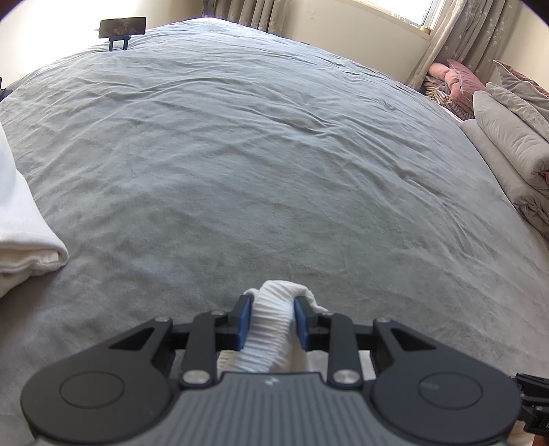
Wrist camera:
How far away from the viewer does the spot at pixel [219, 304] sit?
Approximately 16.6 cm
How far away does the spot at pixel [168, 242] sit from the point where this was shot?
Approximately 18.4 cm
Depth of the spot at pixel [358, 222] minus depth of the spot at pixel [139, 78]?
Approximately -12.9 cm
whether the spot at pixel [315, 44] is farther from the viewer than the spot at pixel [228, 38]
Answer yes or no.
Yes
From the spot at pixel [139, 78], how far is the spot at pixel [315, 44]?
Approximately 212.2 cm
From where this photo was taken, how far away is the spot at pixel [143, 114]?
Approximately 28.9 cm
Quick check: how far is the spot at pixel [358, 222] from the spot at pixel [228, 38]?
Approximately 97.3 cm
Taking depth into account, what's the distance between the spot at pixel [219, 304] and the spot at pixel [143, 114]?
Approximately 28.4 cm
